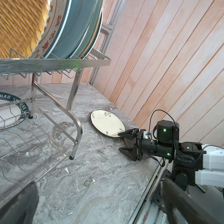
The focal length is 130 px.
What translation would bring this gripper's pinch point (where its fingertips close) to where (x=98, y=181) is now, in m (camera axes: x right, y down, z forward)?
(-0.036, 0.164, 0.318)

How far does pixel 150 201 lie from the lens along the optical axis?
45.0 centimetres

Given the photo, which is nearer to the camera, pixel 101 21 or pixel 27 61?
pixel 27 61

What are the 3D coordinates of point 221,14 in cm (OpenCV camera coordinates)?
(47.5, -39.8, 61.7)

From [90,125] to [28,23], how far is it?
0.484m

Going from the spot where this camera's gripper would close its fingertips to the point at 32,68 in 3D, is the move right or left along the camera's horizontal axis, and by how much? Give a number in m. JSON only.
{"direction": "left", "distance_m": 0.065}

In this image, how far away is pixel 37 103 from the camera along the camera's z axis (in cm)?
55.0

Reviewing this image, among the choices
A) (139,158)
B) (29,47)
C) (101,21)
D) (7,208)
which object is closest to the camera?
(7,208)

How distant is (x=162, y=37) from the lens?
742mm

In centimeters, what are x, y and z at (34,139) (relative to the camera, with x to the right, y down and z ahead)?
(-27.2, 9.0, 41.0)

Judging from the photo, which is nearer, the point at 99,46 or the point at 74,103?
the point at 74,103

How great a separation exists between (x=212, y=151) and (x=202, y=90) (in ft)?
1.318

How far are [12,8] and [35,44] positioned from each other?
0.083 meters

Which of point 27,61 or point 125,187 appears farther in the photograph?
point 125,187

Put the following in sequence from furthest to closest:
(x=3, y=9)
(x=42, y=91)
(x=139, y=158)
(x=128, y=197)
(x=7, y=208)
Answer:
(x=139, y=158) > (x=128, y=197) > (x=42, y=91) > (x=3, y=9) > (x=7, y=208)

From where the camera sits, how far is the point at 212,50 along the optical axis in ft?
2.132

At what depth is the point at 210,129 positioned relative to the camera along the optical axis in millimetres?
703

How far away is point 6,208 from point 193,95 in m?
0.824

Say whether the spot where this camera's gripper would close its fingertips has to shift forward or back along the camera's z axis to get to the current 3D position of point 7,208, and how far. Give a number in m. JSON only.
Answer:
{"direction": "back", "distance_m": 0.031}

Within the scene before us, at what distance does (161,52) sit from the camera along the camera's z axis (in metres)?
0.758

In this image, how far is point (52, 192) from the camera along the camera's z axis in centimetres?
32.1

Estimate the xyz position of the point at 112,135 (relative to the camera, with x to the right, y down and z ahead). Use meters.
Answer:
(0.000, 0.108, 0.608)

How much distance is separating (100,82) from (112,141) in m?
0.553

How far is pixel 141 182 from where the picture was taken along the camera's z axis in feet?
1.619

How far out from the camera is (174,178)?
44.9 centimetres

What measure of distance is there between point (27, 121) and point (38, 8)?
1.369 ft

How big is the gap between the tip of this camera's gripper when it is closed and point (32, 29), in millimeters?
180
